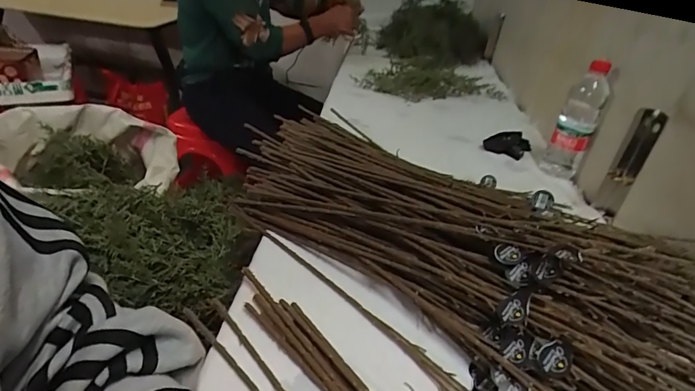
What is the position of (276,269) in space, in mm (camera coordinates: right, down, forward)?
(-87, 91, 524)

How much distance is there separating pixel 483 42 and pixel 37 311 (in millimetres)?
1595

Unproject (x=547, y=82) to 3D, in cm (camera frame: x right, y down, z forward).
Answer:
(53.9, -30.2, 114.8)

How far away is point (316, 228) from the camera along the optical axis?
0.54 metres

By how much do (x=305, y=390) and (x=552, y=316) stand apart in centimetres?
22.3

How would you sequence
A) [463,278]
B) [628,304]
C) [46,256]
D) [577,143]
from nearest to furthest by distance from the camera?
[46,256] < [628,304] < [463,278] < [577,143]

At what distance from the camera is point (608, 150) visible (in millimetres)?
783

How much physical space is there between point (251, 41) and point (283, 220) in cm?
83.2

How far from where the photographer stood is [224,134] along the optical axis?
1397mm

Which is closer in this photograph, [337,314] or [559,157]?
[337,314]

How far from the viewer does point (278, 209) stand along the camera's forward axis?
57.2 centimetres

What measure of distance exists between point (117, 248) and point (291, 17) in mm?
1145

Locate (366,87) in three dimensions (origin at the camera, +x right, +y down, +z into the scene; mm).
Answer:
(51, -295, 1169)

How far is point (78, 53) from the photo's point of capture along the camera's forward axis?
2172 millimetres

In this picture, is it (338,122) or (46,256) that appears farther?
(338,122)

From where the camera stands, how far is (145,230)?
2.494ft

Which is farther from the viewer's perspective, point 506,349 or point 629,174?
point 629,174

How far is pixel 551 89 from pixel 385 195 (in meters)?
0.83

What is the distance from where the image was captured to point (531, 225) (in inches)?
15.89

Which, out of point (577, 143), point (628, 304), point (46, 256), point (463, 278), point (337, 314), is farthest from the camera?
point (577, 143)

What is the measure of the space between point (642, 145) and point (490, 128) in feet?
2.19

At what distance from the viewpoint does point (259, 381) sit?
0.38 meters

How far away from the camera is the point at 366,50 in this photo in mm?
1535
